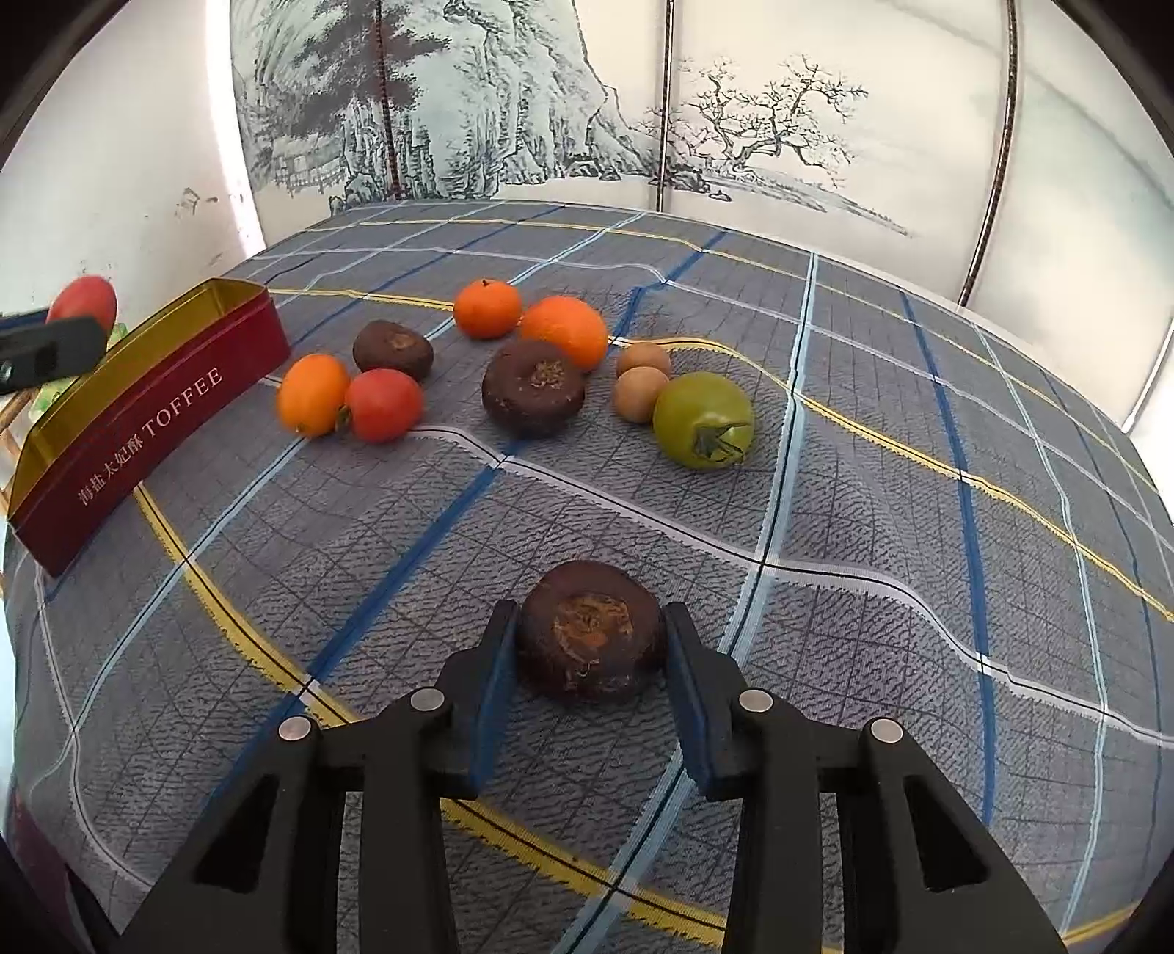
<question>Determine whether the green tomato seen at [703, 419] is wider than 0.9 in.</question>
<answer>yes</answer>
<question>ok so the small orange oval fruit seen at [312, 392] and the dark fruit seen at [588, 627], which one is further away from the camera in this shot</question>
<answer>the small orange oval fruit</answer>
<question>In the real world, how wide is the dark fruit seen at [588, 627] in inches?</question>
<answer>1.4 in</answer>
<question>How far does the green tomato seen at [703, 419] lie from the point of view of this shot in inches?</question>
<answer>6.1 in</answer>
<question>Need depth of the red tomato seen at [385, 402] from the camera. Answer in inches.</question>
<answer>6.6 in</answer>
